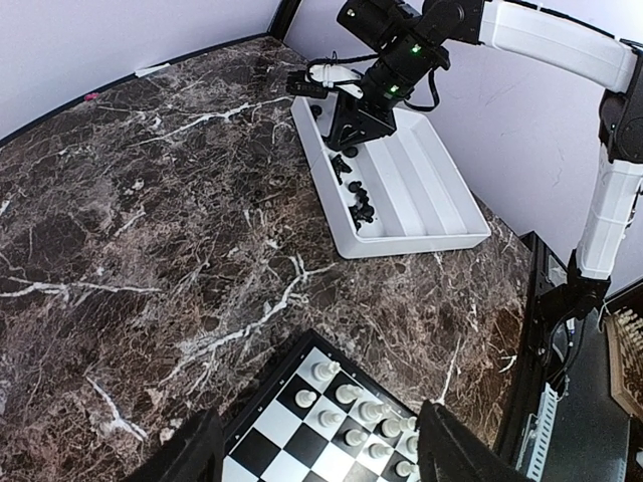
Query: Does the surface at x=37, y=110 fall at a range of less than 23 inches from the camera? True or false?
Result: True.
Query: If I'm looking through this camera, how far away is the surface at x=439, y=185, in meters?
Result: Approximately 0.556 meters.
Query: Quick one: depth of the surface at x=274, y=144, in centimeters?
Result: Around 45.9 centimeters.
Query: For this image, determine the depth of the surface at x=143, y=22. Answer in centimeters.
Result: I'd estimate 38.7 centimeters.
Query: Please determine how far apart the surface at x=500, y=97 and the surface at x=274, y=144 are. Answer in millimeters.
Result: Roughly 437 millimeters in a straight line.
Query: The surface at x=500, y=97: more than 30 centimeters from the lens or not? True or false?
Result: True.
